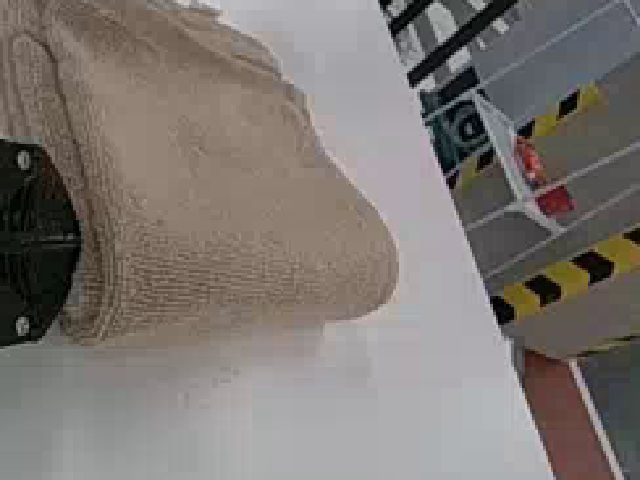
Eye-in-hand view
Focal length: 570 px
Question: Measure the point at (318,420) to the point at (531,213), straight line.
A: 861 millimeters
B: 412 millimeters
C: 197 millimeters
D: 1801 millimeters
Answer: D

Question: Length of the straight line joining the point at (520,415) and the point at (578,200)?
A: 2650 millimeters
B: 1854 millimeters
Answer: B

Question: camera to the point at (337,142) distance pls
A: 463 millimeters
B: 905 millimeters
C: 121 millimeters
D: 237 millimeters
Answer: A

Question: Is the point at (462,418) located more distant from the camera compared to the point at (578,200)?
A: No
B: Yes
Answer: A

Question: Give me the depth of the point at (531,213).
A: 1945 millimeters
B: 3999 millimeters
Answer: A

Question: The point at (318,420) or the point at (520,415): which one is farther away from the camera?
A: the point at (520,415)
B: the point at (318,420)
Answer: A

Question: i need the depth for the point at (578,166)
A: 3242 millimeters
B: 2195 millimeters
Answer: B

